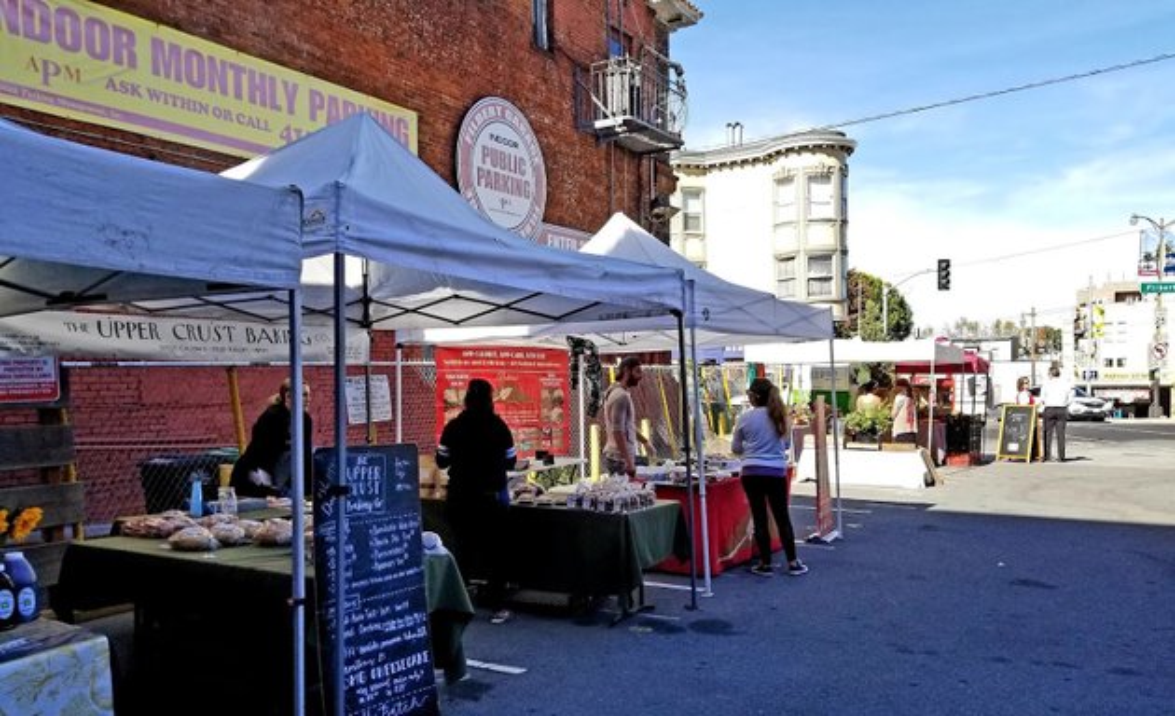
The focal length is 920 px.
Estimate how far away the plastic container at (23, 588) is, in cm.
347.2
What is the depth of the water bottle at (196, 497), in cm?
612.1
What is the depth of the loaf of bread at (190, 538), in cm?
516.0
